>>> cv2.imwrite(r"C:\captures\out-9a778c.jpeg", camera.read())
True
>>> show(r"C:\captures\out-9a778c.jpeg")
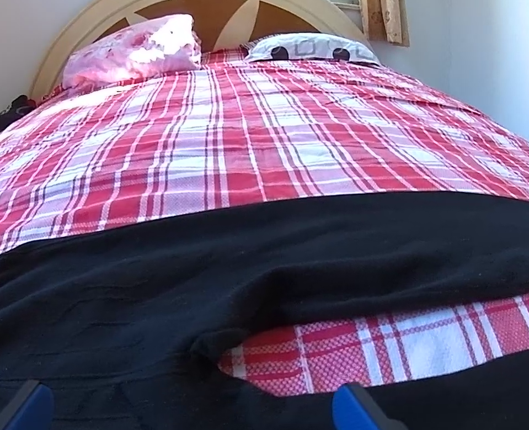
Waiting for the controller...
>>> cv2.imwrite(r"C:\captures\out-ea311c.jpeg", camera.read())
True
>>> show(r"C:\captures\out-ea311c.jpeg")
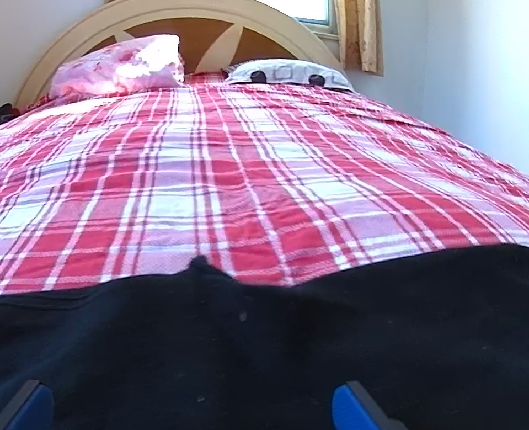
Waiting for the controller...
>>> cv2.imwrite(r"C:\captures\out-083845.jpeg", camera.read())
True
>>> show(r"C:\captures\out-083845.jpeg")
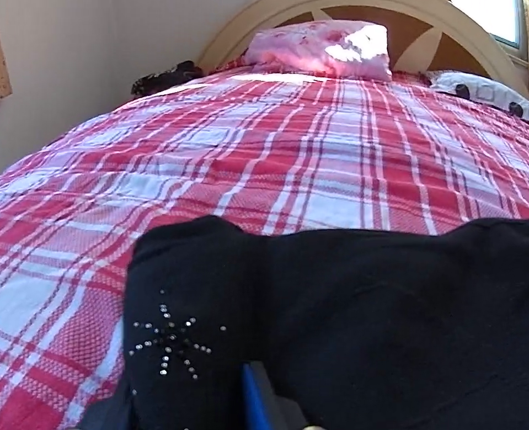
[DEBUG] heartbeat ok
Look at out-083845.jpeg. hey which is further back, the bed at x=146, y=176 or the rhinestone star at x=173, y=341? The bed.
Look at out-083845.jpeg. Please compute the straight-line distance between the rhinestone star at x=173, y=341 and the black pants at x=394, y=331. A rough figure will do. 8 centimetres.
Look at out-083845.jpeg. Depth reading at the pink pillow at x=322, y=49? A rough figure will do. 112 centimetres.
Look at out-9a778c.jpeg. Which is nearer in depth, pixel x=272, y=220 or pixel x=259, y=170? Pixel x=272, y=220.
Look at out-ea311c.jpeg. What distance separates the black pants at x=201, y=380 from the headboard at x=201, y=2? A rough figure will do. 185 centimetres.
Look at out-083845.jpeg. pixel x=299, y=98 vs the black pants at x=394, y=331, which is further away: Pixel x=299, y=98.
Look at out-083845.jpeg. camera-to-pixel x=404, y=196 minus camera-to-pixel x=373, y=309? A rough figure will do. 16 centimetres.
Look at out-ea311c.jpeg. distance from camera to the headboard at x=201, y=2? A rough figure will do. 151 centimetres.
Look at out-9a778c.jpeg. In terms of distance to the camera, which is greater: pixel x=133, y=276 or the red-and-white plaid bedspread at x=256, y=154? The red-and-white plaid bedspread at x=256, y=154.
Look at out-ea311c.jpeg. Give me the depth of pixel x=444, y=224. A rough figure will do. 27 centimetres.
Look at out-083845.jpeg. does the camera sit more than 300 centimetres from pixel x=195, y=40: No.
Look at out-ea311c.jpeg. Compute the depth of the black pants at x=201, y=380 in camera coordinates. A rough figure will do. 13 centimetres.
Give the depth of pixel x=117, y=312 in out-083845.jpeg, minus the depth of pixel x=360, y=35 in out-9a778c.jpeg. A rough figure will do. -147 centimetres.
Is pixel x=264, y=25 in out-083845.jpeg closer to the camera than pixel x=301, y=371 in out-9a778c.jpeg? No.
